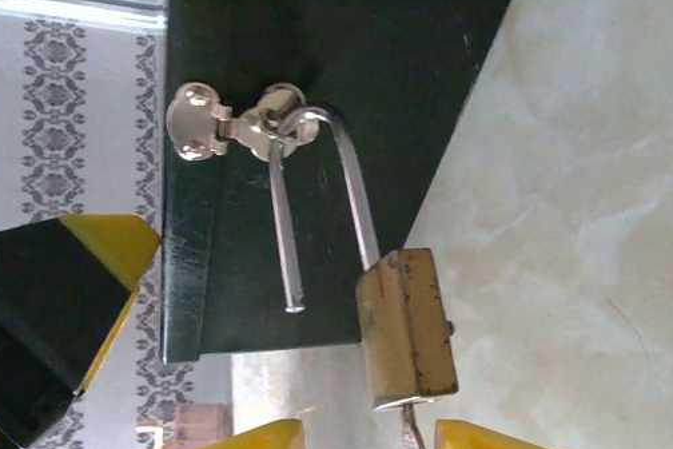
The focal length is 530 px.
Which direction, as seen by the camera, would carry the hasp at [226, 122] away from the brass padlock at [403, 322] rather than toward it: left or right?
1) right 2) left
=> 2)
Pick the item nearer the photo's right edge: the hasp at [226, 122] or the brass padlock at [403, 322]?
1) the brass padlock 2) the hasp
=> 1)
Using a depth slice that isolates whichever of the brass padlock at [403, 322] and the hasp at [226, 122] is nearer, would the slice exclude the hasp at [226, 122]?
1) yes 2) no
=> 1)
Trimming the image upward from its lower edge, which of the brass padlock at [403, 322] or the hasp at [226, 122] is the first to be trimmed off?
1) the brass padlock 2) the hasp
=> 1)
